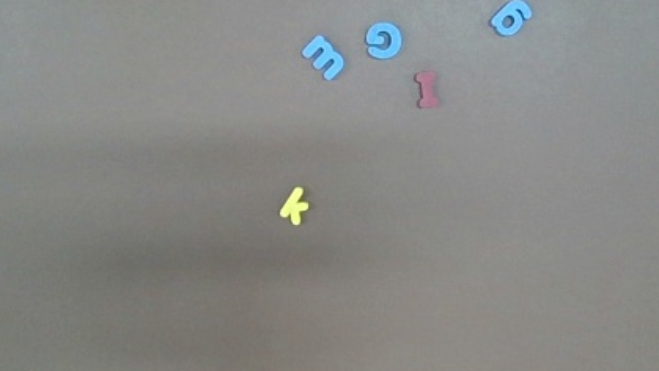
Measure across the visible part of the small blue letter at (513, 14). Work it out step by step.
Physical span: about 3.4 cm
Opposite edges: (497, 31), (525, 4)
Apparent span = sqrt((525 - 497)^2 + (31 - 4)^2) = 39 px
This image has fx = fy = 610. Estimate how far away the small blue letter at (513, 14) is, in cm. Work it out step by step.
Distance from the camera = focal length * physical span / apparent span = 610 * 3.4 / 39 = 53.2 cm
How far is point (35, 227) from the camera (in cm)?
60.3
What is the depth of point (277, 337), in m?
0.63
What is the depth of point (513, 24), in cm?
54.0
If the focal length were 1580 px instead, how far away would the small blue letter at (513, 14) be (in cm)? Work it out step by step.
Distance from the camera = focal length * physical span / apparent span = 1580 * 3.4 / 39 = 137.7 cm
